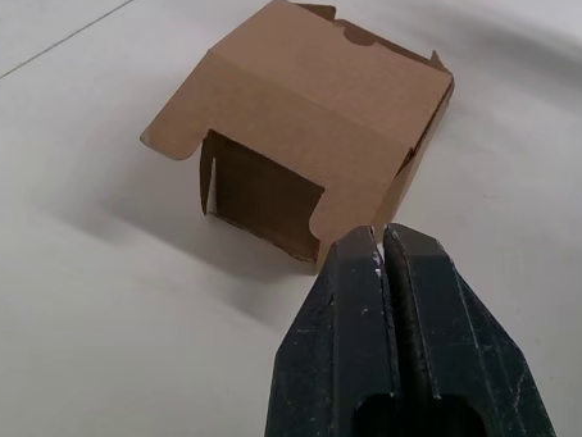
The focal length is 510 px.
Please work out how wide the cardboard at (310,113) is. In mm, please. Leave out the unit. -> 107
